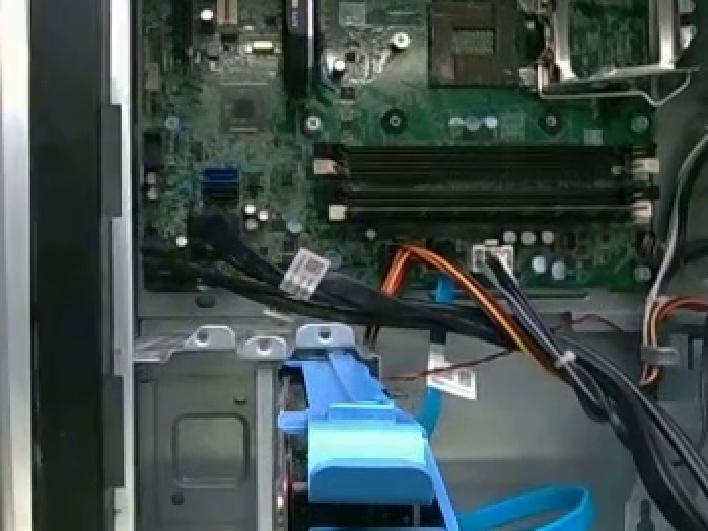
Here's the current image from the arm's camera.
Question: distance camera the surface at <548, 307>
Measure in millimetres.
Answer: 395 millimetres

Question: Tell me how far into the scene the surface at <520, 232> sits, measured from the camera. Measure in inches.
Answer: 15.2 inches

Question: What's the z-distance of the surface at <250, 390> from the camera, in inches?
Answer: 15.3 inches

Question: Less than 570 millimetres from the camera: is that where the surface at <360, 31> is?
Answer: Yes

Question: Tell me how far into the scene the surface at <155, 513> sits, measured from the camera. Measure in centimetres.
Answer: 38.1 centimetres

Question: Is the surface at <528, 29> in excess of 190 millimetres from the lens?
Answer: Yes

